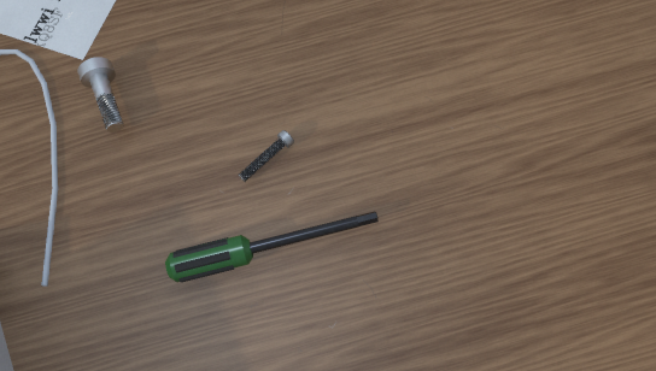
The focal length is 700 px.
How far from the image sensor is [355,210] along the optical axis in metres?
0.360

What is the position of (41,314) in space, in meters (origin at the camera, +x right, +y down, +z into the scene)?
(-0.145, 0.065, 0.351)

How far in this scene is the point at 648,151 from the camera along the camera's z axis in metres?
0.361

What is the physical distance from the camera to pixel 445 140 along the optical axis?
36.9cm

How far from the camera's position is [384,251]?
0.352 metres

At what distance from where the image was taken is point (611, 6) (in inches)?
15.35

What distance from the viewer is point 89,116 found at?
387 millimetres

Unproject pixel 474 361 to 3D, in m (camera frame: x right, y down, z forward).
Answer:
(0.068, 0.083, 0.331)

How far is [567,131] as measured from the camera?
14.44 inches

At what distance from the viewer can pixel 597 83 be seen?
1.230ft
